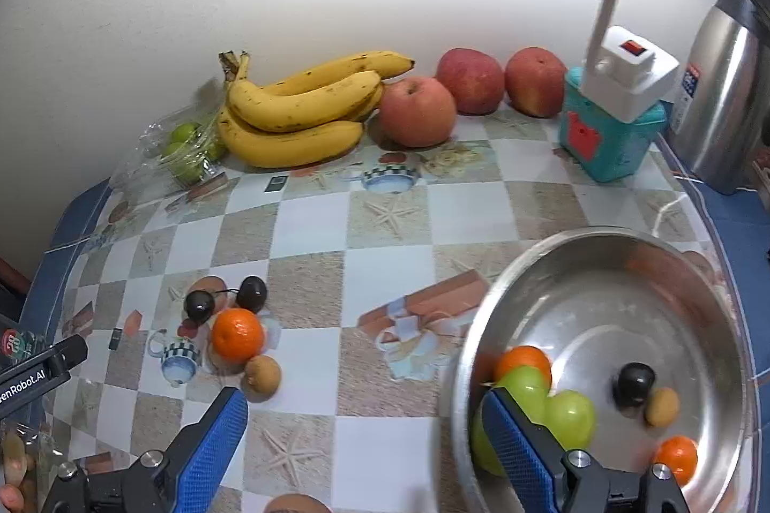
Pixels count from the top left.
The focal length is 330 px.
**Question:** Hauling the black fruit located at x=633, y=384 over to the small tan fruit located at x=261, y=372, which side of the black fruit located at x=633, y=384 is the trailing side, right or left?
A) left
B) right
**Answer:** B

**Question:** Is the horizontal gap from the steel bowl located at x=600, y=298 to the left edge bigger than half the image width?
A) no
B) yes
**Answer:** B

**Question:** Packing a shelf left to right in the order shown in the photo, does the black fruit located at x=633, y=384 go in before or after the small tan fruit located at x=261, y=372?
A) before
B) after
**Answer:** B

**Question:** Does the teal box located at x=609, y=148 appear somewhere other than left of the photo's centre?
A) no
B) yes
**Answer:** B

